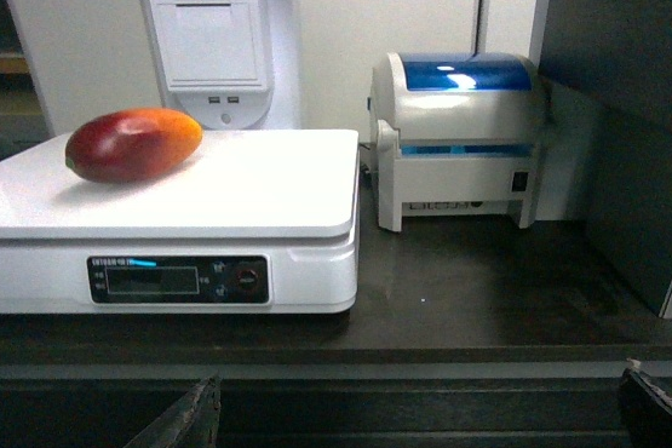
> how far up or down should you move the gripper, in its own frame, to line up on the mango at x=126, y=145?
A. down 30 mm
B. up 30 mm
A
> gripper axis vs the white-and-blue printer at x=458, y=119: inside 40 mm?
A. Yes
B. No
B
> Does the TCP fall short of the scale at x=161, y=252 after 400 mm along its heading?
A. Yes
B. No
B
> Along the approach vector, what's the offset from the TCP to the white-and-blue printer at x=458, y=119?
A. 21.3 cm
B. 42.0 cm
B
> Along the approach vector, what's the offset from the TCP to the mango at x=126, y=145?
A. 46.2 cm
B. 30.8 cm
B
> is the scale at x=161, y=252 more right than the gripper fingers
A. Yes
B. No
B
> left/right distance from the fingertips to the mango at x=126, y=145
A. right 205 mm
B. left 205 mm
B
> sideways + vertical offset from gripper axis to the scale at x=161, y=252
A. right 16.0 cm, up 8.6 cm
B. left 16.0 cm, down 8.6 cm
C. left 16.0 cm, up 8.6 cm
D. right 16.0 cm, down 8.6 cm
B
